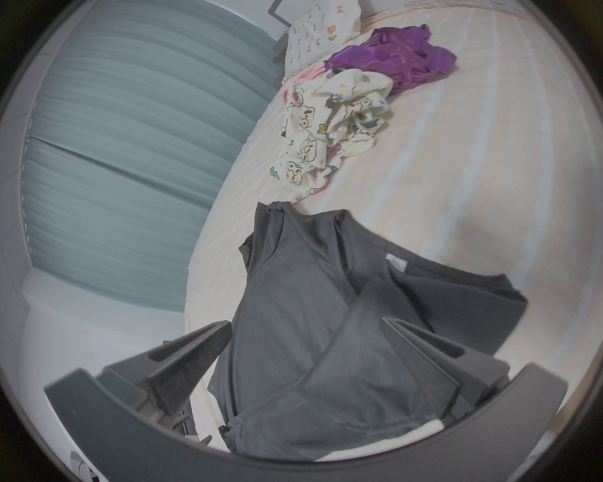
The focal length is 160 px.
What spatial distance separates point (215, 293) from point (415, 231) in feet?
1.881

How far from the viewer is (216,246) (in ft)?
2.127

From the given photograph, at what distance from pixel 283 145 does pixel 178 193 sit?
55.65 inches

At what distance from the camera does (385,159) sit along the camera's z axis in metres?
0.178

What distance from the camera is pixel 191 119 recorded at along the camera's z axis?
93.9cm

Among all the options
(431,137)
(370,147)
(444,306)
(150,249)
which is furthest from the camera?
(150,249)

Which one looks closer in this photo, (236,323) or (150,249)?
(236,323)

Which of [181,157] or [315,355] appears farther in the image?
[181,157]

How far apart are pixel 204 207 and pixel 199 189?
0.606 feet

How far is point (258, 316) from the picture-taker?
0.270 meters

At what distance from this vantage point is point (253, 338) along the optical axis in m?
0.266

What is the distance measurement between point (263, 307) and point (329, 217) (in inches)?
7.45

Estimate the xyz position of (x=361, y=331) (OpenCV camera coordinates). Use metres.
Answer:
(0.057, 0.086, 0.138)

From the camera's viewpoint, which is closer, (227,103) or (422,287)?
(422,287)

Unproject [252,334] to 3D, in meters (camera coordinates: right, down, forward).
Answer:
(-0.089, 0.171, 0.269)

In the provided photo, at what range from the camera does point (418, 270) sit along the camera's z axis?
0.406 ft

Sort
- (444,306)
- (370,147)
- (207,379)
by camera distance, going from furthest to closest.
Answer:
(207,379) > (370,147) > (444,306)

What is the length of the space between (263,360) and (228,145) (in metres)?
1.509

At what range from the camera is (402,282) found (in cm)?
12.8

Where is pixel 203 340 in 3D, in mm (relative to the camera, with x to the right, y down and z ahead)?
(-45, 46, 61)

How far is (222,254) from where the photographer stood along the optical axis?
54.0 centimetres

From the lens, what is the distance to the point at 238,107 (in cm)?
105.5

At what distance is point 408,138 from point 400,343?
218 millimetres
